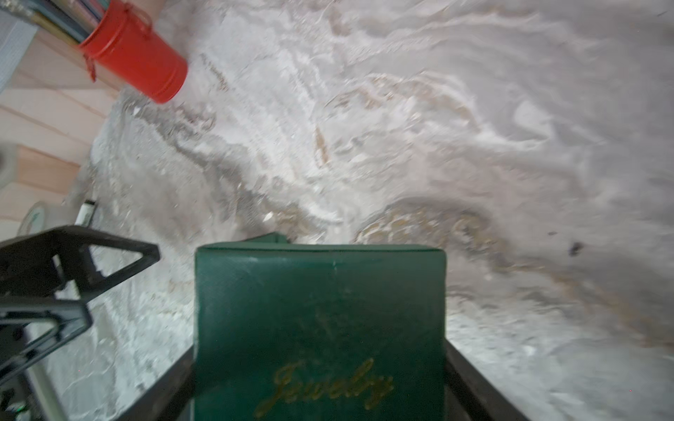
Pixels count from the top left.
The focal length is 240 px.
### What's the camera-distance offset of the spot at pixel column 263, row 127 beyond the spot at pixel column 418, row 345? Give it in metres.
approx. 0.235 m

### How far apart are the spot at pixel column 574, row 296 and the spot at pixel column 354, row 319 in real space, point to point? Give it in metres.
approx. 0.183 m

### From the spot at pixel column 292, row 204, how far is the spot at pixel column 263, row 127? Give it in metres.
approx. 0.115 m

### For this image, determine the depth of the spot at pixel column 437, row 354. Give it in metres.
approx. 0.074 m

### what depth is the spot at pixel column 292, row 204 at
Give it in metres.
approx. 0.261 m

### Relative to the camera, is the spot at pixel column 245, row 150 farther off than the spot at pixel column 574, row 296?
yes

